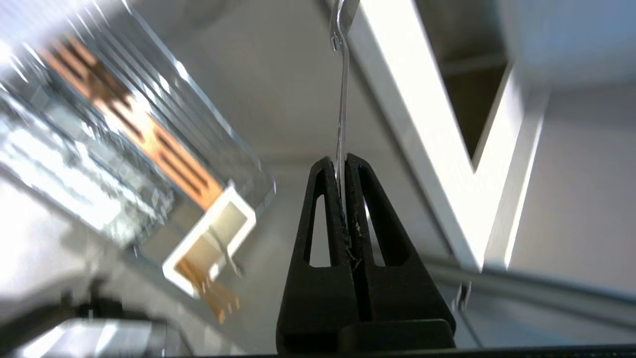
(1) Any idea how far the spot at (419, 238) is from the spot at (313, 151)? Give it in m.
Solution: Approximately 0.310 m
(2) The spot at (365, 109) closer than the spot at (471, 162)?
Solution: Yes
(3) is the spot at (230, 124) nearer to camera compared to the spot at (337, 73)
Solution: No
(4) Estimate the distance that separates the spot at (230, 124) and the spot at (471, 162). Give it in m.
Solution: Approximately 0.506 m
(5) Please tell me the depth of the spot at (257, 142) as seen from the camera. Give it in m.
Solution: Approximately 0.727 m
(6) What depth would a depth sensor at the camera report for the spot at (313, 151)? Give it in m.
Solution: Approximately 0.644 m
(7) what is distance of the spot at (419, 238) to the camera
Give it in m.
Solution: Approximately 0.721 m
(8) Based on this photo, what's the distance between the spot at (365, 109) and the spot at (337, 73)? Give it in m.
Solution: Approximately 0.067 m
